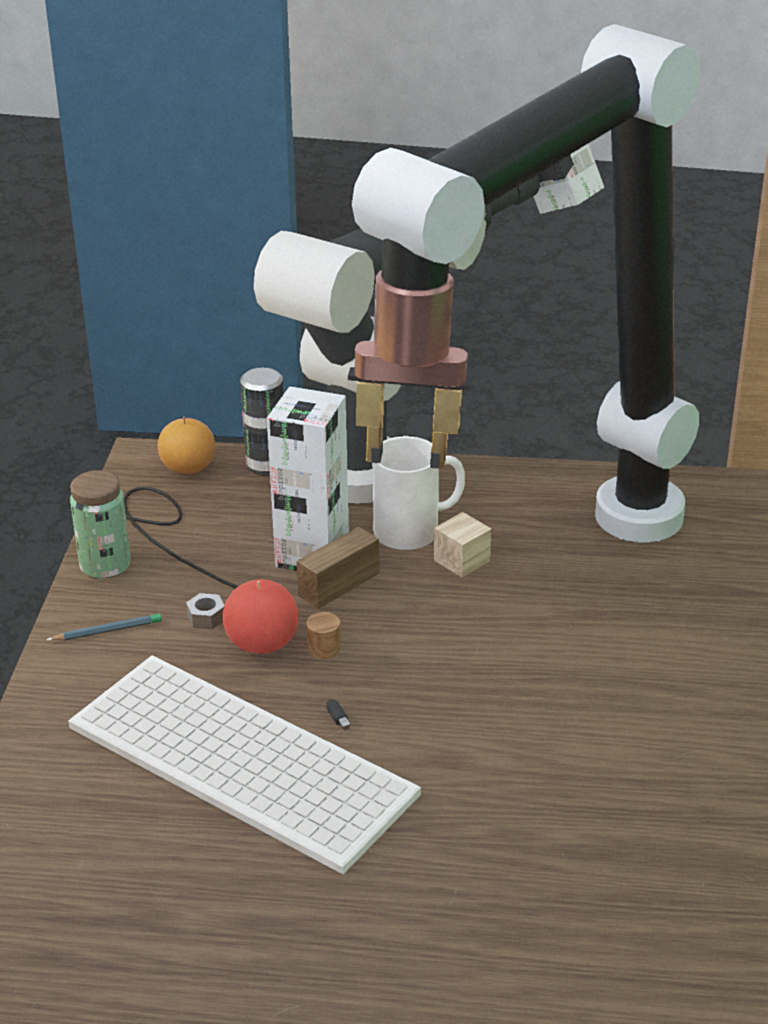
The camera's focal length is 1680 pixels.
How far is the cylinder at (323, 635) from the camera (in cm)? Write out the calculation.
Actual size ≈ 5.1 cm
Opposite edges: (322, 612), (324, 658)
Size in the image = √((324 - 322)² + (658 - 612)²) = 46 px
Distance from the camera = focal length × actual size / size in the image = 1680 × 5.1 / 46 = 186.3 cm
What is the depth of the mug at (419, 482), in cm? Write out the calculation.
Actual size ≈ 13.1 cm
Opposite edges: (419, 438), (419, 547)
Size in the image = 547 - 438 = 109 px
Distance from the camera = focal length × actual size / size in the image = 1680 × 13.1 / 109 = 201.9 cm
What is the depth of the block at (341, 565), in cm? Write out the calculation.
Actual size ≈ 10.7 cm
Opposite edges: (298, 589), (378, 545)
Size in the image = √((378 - 298)² + (589 - 545)²) = 91 px
Distance from the camera = focal length × actual size / size in the image = 1680 × 10.7 / 91 = 197.5 cm
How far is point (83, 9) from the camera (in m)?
3.392
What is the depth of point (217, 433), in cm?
394.4
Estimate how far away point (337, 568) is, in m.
1.917
